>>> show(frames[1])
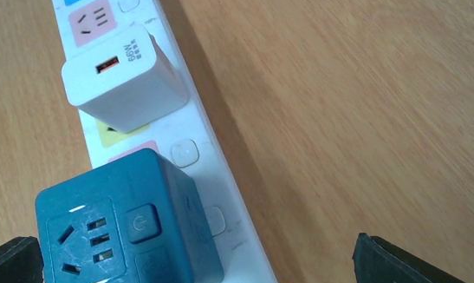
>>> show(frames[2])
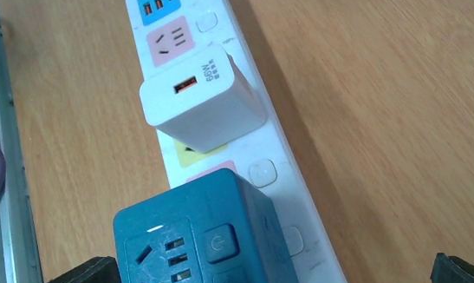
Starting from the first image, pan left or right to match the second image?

Left.

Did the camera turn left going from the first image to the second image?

Yes.

